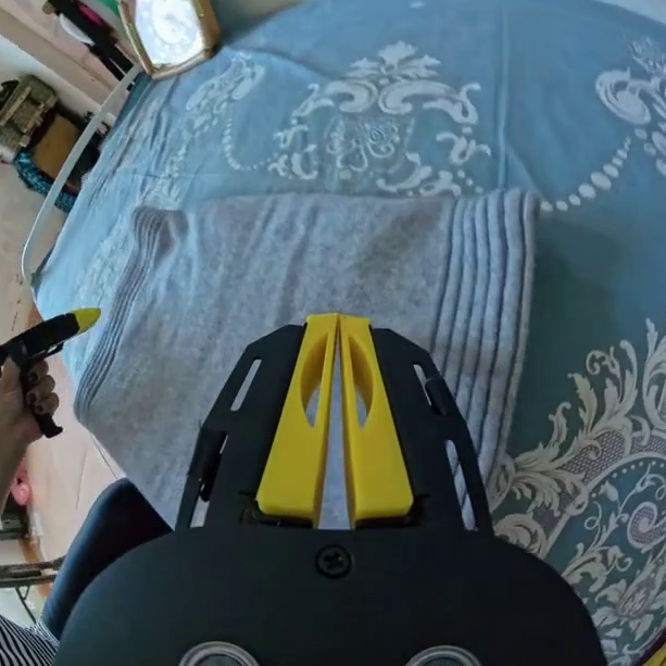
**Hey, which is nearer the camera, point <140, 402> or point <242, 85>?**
point <140, 402>

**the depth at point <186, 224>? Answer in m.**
0.427

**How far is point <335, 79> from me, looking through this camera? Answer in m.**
0.399

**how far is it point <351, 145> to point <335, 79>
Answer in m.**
0.175

